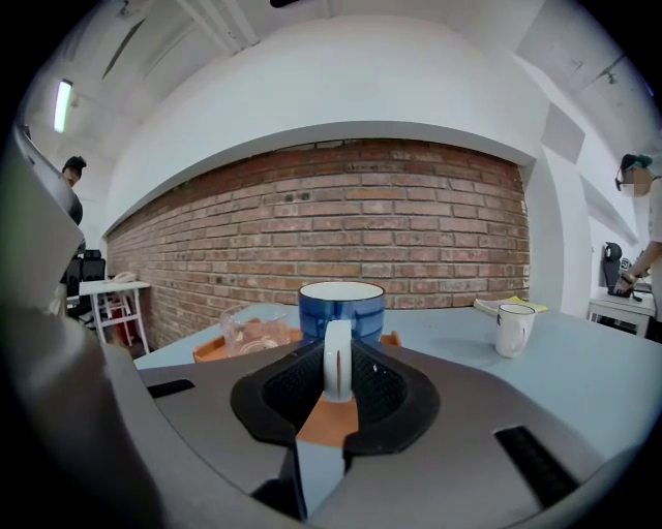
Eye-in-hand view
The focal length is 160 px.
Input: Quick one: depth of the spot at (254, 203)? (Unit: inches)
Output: Estimated at 24.5 in.
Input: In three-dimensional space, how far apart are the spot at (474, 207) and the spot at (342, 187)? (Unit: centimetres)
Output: Roughly 53.9 cm.
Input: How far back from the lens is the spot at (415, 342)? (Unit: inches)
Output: Depth: 12.5 in.
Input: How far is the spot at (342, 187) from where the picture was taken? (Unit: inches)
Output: 22.4 in.
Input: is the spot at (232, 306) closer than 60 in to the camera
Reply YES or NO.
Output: YES
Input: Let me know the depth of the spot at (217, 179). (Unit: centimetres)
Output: 65.5 cm, roughly.
